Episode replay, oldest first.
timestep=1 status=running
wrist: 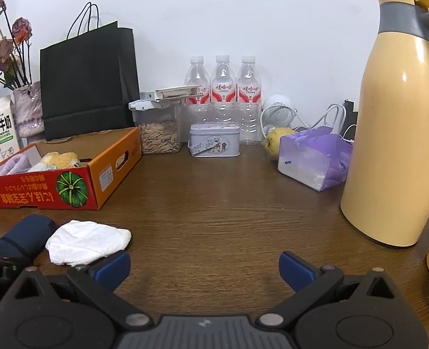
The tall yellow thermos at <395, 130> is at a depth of 18.1 cm.
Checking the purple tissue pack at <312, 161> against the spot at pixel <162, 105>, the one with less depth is the purple tissue pack at <312, 161>.
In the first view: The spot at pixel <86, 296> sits 5.9 cm from the camera.
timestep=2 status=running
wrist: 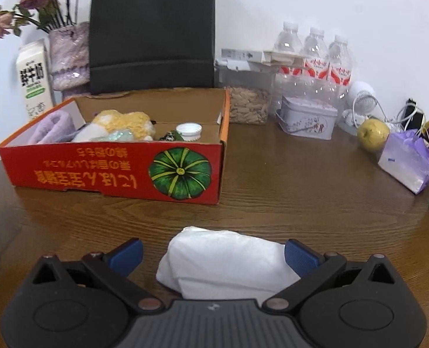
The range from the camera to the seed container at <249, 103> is 39.3 cm.
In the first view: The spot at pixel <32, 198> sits 29.0 cm from the camera.
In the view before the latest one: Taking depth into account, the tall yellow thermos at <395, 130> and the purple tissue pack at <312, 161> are 16.5 cm apart.
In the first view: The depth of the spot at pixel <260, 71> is 53.4 cm.
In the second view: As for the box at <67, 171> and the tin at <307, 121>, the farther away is the tin.
